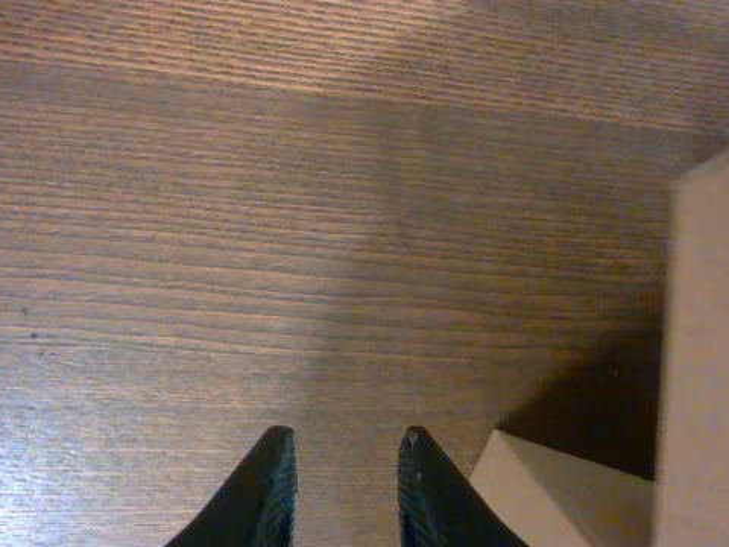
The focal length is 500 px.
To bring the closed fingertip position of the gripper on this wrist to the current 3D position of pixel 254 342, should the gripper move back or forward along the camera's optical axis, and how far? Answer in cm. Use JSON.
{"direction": "forward", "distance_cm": 10.6}

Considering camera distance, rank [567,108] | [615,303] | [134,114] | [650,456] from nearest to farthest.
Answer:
[134,114], [567,108], [615,303], [650,456]

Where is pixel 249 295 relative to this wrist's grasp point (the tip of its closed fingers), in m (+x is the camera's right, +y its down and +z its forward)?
(-0.043, -0.025, 0.101)

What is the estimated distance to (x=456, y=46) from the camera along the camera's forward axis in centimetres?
18.8

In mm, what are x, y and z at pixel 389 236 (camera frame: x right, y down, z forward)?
(10, -15, 200)

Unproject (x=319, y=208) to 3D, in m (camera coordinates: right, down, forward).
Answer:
(-0.018, -0.025, 0.193)

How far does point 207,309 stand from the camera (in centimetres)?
19.5

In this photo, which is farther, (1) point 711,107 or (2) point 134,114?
(1) point 711,107

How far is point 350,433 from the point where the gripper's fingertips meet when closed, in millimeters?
127

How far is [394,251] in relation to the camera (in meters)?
0.202

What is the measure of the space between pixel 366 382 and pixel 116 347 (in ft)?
0.337

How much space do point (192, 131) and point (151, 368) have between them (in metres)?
0.095

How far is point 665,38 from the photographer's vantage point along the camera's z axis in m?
0.200

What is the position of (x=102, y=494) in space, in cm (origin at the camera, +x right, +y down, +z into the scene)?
(-11.1, 9.4, 20.5)

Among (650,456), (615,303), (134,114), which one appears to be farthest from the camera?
(650,456)

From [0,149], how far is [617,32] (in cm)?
23.7

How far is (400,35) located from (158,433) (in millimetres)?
186

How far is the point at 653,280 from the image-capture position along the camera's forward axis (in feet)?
0.733

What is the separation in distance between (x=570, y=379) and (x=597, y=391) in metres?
0.016

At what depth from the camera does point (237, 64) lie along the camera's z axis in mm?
177

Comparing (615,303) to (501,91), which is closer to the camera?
(501,91)

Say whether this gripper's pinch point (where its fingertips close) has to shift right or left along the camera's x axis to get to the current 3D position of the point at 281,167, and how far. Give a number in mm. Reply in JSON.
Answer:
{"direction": "left", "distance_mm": 29}

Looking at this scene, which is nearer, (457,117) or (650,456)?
(457,117)

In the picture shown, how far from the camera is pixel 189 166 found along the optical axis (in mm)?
182

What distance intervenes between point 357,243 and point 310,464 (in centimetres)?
10.0

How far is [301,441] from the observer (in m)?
0.214

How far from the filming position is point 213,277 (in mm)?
193
